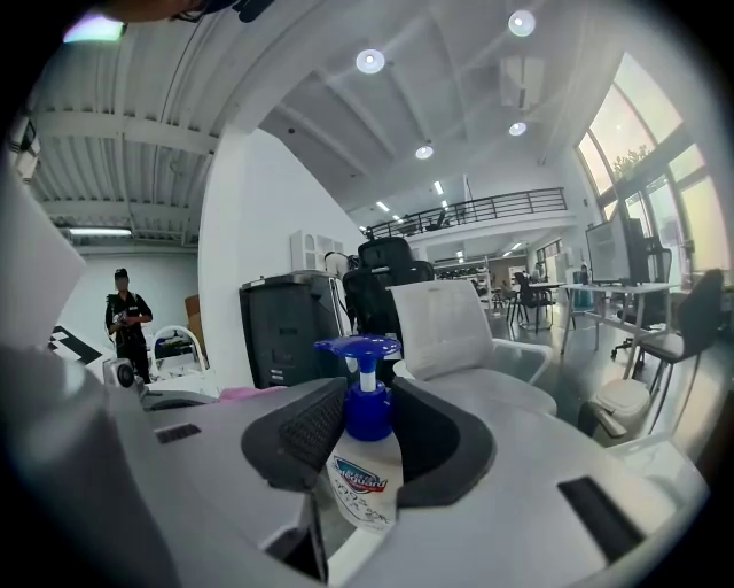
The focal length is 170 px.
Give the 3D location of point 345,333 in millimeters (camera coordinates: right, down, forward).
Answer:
(-170, 304, 1299)

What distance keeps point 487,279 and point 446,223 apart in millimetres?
2213

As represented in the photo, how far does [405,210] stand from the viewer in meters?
6.341

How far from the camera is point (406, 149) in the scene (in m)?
4.655

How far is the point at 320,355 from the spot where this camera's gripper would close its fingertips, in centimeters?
97.4

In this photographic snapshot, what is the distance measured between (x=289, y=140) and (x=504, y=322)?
7.165 meters

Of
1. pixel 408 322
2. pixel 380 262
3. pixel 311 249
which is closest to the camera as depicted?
pixel 408 322

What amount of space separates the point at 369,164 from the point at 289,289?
20.137ft

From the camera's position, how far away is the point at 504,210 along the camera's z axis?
13.827 feet

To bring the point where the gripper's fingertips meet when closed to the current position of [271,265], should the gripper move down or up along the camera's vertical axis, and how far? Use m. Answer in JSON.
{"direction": "up", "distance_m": 0.414}

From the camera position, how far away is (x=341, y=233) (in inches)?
133.78

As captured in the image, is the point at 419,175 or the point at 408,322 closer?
the point at 408,322

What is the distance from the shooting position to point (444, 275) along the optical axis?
531.1 centimetres

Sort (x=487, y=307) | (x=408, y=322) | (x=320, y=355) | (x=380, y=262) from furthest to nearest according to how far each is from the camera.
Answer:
1. (x=487, y=307)
2. (x=320, y=355)
3. (x=380, y=262)
4. (x=408, y=322)

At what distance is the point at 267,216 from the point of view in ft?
6.656

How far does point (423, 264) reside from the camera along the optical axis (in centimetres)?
85.0

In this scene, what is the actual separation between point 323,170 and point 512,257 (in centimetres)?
716.2

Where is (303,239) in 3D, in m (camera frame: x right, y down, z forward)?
(-0.920, -0.771, 2.328)

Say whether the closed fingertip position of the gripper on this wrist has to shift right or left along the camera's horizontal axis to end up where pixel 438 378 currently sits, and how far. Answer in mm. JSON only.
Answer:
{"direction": "right", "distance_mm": 326}

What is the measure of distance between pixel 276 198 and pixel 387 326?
2.423m

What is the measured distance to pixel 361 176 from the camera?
553.3 centimetres

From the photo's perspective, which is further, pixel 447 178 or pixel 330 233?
pixel 447 178

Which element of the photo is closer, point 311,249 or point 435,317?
point 435,317

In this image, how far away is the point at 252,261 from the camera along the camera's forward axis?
1833 mm

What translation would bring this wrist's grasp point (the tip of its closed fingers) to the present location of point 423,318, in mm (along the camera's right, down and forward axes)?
(248, 55, 623)

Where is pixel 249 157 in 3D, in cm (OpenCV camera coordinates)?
(-161.6, -185.0, 173.2)

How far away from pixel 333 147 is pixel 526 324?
663.9cm
